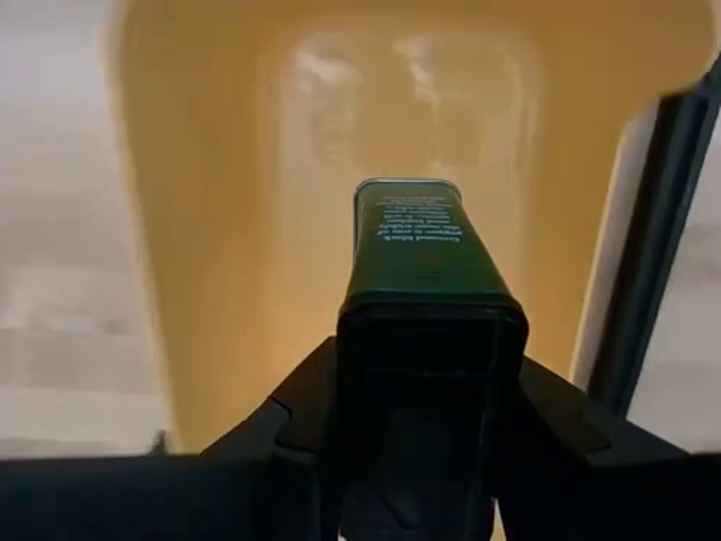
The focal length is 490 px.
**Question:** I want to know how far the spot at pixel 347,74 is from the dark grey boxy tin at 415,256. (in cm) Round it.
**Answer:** roughly 18 centimetres

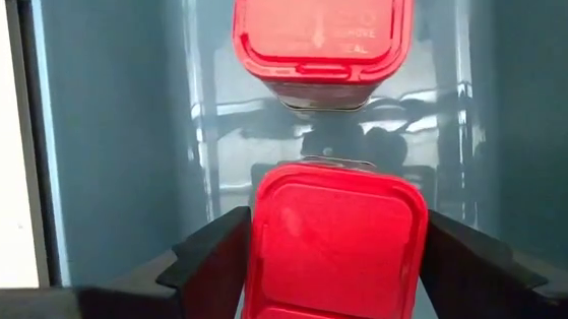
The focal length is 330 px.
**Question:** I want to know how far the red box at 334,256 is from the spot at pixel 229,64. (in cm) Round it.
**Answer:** roughly 13 centimetres

